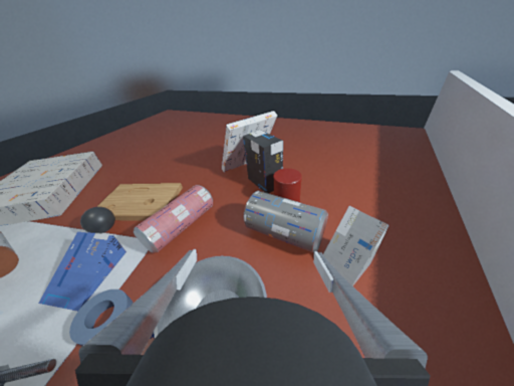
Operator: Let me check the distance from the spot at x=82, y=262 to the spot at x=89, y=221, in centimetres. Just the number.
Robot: 7.7
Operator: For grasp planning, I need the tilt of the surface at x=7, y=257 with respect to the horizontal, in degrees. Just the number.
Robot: 90
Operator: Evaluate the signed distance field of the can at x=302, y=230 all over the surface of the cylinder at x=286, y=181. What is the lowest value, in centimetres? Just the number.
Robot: 1.8
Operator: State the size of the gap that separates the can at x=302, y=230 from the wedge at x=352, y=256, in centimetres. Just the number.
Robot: 1.0
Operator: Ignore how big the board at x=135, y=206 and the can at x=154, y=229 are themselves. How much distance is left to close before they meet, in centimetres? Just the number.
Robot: 2.5
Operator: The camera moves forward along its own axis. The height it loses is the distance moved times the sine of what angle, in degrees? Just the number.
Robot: 38
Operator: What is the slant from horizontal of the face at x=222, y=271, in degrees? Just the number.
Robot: 54
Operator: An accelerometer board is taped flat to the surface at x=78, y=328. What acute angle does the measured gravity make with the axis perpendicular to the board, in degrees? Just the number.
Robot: 1
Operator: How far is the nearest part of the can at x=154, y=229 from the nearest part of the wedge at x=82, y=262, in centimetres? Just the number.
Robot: 2.5
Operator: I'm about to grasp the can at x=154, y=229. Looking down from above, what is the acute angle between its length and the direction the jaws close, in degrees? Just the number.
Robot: 57
